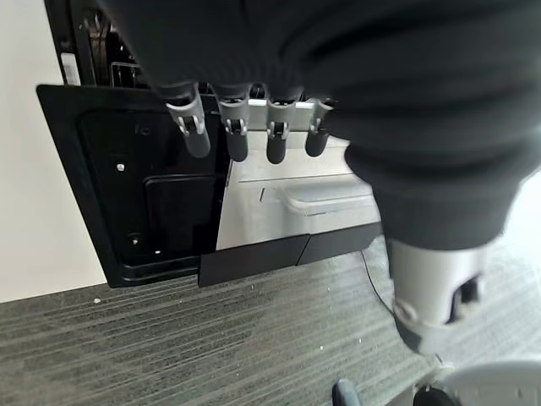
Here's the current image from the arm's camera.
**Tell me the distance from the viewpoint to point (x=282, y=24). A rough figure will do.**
55 mm

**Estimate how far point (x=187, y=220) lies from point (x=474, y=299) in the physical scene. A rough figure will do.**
256 mm

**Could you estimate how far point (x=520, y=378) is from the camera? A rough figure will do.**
292 mm

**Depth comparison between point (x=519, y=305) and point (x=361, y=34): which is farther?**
point (x=519, y=305)

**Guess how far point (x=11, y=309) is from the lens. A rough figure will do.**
596 mm

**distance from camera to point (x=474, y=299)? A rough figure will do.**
85 mm

